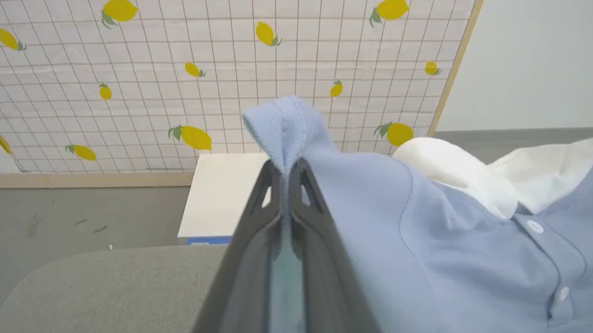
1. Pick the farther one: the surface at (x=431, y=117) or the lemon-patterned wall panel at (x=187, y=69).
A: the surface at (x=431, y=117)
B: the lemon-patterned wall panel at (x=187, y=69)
A
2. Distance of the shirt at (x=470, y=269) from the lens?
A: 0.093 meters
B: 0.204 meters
B
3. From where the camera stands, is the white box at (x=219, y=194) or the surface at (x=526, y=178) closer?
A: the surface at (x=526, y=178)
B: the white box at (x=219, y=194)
A
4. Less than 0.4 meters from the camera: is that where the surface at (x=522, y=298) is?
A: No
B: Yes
B
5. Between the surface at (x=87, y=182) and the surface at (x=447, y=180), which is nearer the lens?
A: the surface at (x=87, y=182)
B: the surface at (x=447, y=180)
B
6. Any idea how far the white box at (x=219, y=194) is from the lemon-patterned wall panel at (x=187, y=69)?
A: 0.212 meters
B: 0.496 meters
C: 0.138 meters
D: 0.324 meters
D
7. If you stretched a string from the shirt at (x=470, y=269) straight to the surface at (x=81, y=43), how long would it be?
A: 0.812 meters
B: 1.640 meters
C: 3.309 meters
A
